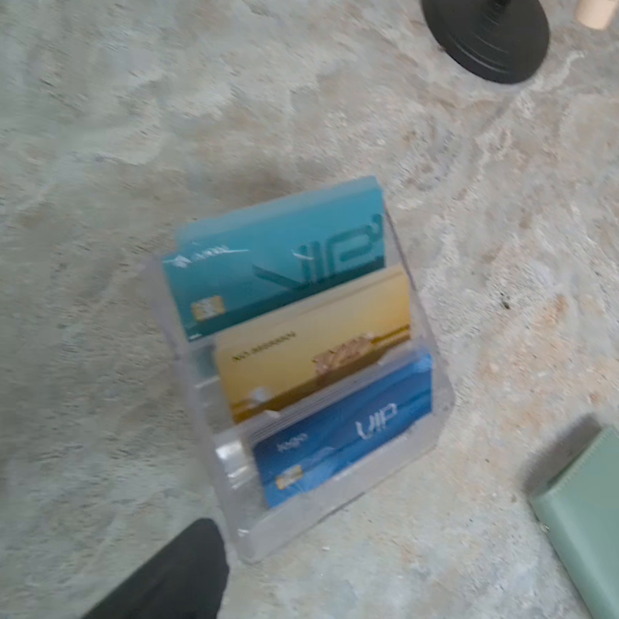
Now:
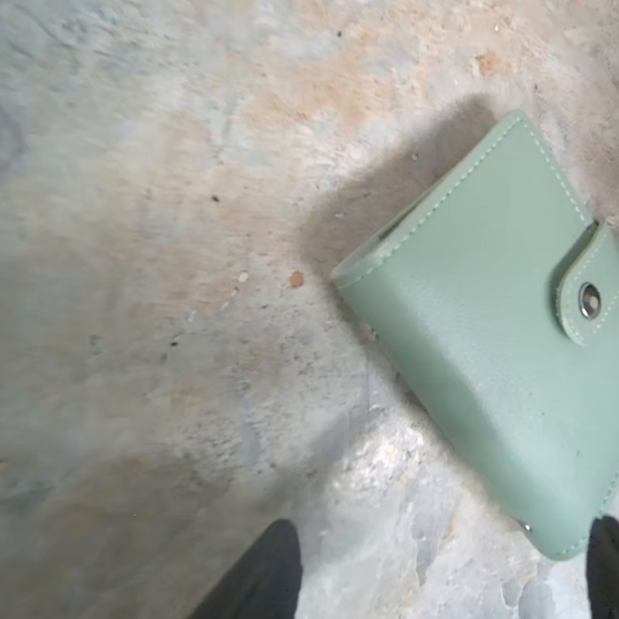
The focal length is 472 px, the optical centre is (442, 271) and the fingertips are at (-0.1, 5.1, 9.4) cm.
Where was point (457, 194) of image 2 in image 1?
[583, 465]
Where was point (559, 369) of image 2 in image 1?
out of view
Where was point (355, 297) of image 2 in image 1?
[539, 510]
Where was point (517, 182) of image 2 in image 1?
[611, 461]
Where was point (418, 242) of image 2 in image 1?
[567, 487]
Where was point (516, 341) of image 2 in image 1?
[612, 543]
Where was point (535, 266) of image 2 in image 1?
out of view
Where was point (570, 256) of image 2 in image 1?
out of view
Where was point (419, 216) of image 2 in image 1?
[567, 475]
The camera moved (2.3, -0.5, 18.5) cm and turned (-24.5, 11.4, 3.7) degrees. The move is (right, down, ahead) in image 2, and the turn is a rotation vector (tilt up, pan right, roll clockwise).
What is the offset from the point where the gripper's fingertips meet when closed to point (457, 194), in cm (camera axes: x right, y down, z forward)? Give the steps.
Match in image 1: (583, 465)
Lens distortion: small, but non-square pixels can throw off triangulation
Estimated depth ≈ 12.0 cm
Right of the camera ≈ 0.4 cm
Down from the camera ≈ -1.8 cm
From the fingertips = (right, down, depth) − fingertips = (0.4, -1.8, 12.0) − (-0.1, 5.1, 9.4) = (0.5, -6.9, 2.6) cm
If I closed now, would that point be between the fingertips? no
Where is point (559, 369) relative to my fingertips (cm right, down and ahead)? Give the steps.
Match in image 1: out of view, so can't triangulate
Estimated depth ≈ 13.5 cm
Right of the camera ≈ 3.4 cm
Down from the camera ≈ 2.6 cm
From the fingertips = (right, down, depth) − fingertips = (3.4, 2.6, 13.5) − (-0.1, 5.1, 9.4) = (3.5, -2.5, 4.1) cm
If I closed now, would that point be between the fingertips? no
